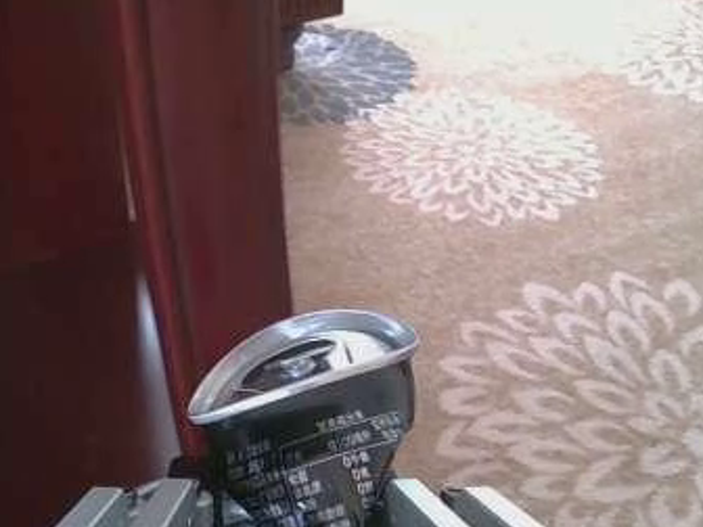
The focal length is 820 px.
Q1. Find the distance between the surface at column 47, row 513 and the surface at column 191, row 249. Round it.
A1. 0.27 m

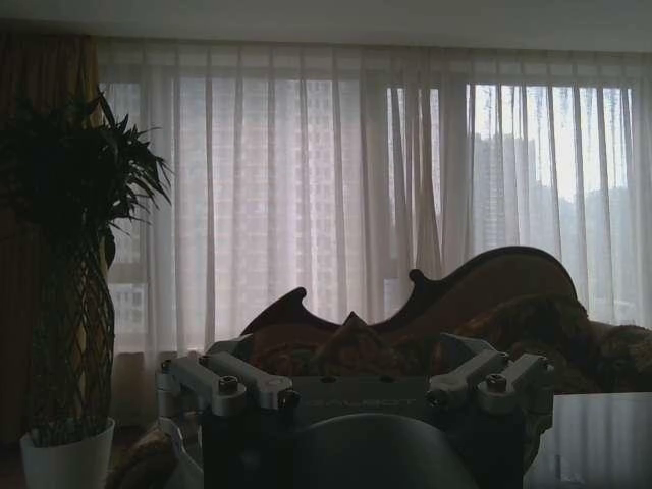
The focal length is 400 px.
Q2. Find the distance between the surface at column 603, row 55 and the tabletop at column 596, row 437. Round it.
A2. 3.01 m

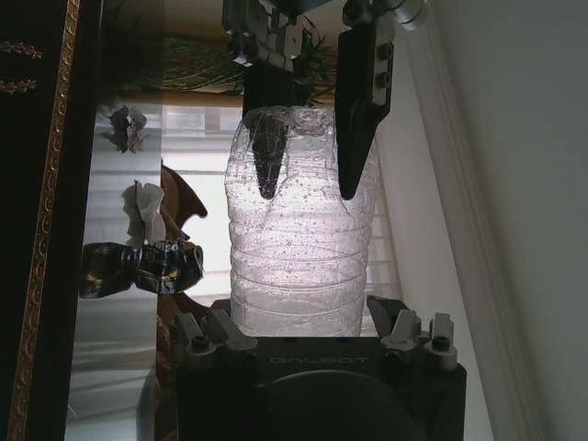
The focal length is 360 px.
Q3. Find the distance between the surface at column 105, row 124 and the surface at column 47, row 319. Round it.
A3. 0.22 m

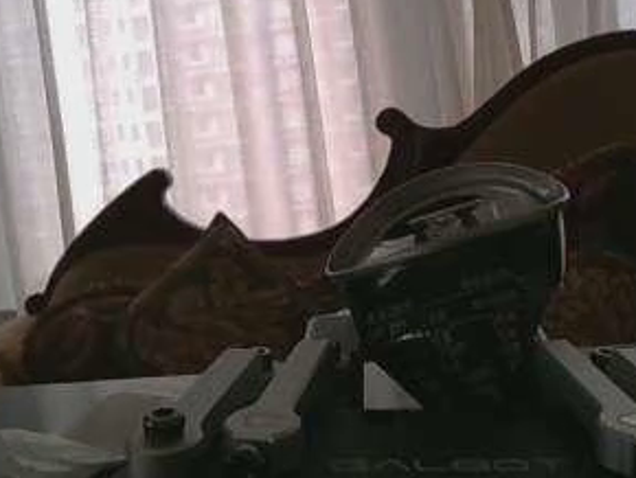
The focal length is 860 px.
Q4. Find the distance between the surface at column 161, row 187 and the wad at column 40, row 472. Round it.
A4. 1.53 m

